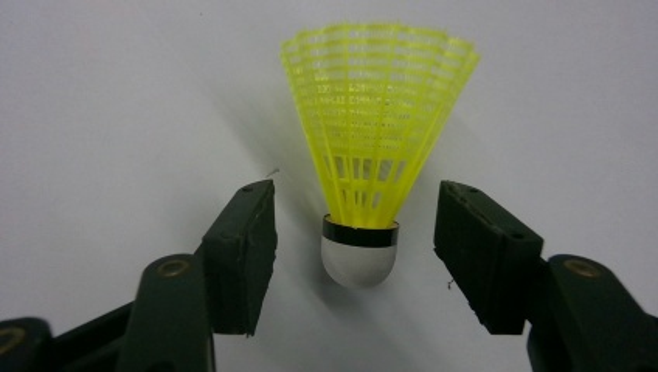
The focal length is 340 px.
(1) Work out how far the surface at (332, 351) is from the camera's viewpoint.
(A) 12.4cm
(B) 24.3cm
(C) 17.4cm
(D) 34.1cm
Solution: A
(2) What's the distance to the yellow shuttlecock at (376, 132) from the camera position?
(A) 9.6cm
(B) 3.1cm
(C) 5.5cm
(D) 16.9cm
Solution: A
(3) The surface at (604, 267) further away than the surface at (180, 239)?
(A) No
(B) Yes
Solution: A
